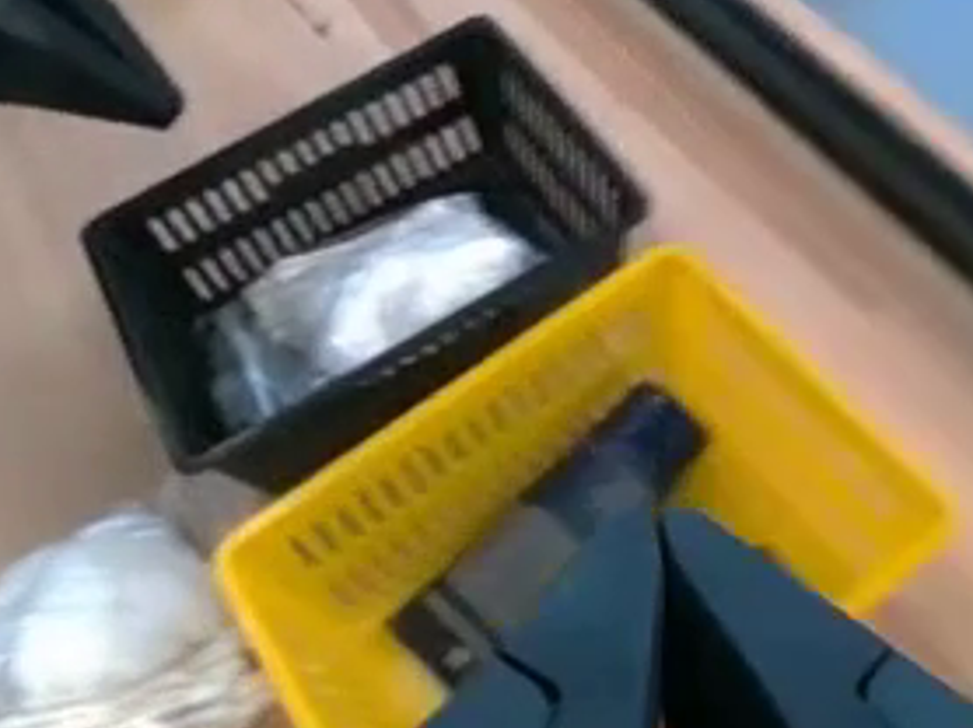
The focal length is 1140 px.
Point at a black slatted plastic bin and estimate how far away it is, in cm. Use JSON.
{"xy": [449, 124], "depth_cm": 40.5}
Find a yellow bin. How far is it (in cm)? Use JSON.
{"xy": [799, 477], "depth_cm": 31.2}
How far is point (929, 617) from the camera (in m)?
0.303
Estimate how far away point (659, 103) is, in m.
0.427
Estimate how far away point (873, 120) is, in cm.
38.5
